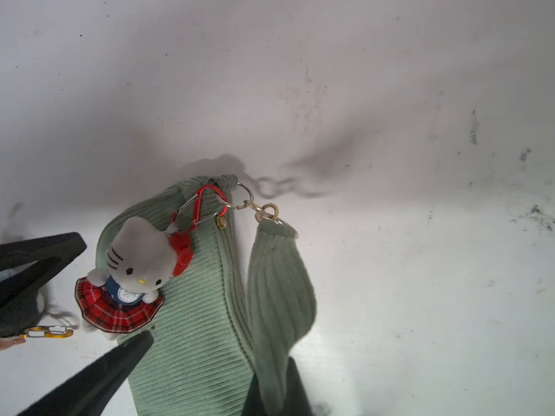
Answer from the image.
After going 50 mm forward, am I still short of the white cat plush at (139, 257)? yes
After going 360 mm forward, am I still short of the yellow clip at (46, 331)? no
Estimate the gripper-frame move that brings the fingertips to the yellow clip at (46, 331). 265 mm left, then 146 mm down, then 148 mm forward
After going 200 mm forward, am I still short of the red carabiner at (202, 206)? no
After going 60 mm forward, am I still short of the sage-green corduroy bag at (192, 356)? yes
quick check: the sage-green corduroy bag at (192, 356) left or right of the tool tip left
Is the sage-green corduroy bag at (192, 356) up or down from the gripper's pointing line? down
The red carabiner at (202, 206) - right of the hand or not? no
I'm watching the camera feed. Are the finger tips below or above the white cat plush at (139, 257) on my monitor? below
